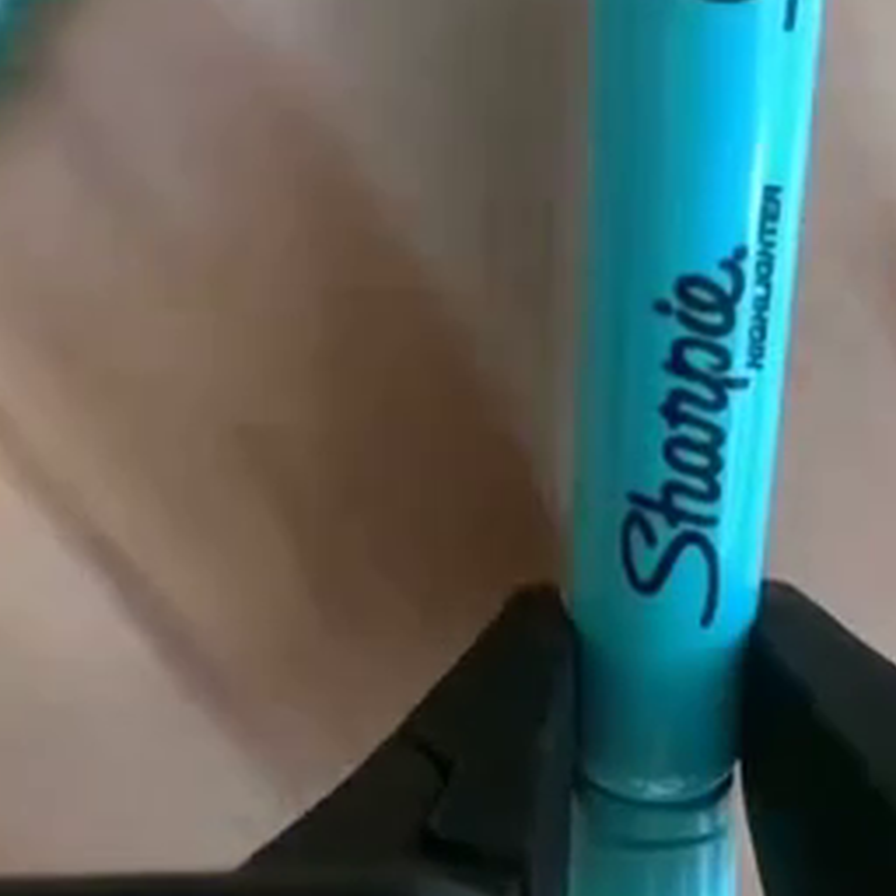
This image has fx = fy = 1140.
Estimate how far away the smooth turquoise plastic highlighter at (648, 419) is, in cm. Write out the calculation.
Physical span ≈ 1.6 cm
Opposite edges: (576, 417), (779, 425)
Span in the image = sqrt((779 - 576)^2 + (425 - 417)^2) = 203 px
Depth = focal length * physical span / span in the image = 1140 * 1.6 / 203 = 9.0 cm
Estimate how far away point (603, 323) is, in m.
0.088
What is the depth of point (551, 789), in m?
0.074
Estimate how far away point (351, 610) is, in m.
0.117
